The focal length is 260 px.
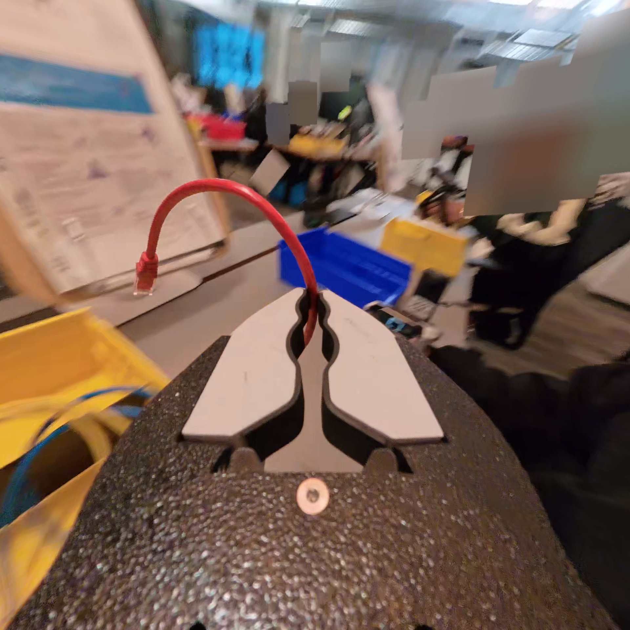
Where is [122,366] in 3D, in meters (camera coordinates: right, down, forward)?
(-0.239, 0.064, 0.328)

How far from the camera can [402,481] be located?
0.167 ft

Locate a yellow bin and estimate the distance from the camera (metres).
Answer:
(51, 358), 0.332 metres

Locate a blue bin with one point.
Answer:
(341,269)

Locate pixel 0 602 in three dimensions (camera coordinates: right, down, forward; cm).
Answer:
(-25.2, 23.0, 21.2)

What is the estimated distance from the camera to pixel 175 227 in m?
0.471

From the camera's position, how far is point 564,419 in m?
0.397

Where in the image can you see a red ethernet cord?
[211,184]

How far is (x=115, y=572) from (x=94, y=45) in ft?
2.008

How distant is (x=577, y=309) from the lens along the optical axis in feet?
9.074

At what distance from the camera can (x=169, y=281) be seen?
1.943 feet

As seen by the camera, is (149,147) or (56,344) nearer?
(56,344)

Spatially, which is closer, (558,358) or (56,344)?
(56,344)

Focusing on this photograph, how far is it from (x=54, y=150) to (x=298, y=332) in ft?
1.536

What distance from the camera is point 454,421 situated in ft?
0.218

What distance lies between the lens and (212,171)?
530mm

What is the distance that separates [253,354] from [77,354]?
1.324 feet

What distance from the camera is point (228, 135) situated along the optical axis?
2.060 metres

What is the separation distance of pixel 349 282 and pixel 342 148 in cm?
391.4
